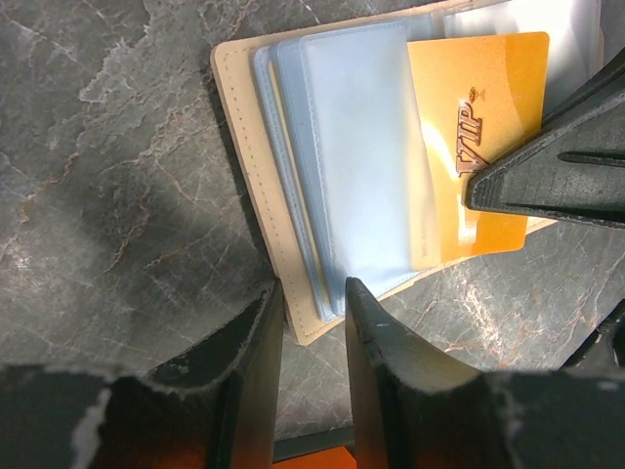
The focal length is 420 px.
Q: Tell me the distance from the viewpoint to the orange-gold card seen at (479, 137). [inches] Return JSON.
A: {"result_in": 6}
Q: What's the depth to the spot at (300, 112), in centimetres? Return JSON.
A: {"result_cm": 13}
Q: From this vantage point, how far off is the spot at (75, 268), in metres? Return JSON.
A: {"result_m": 0.12}
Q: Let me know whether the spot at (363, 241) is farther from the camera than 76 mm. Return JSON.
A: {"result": true}
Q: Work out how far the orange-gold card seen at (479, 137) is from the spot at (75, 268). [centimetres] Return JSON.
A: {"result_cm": 15}
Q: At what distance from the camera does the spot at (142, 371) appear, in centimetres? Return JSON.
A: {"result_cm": 14}
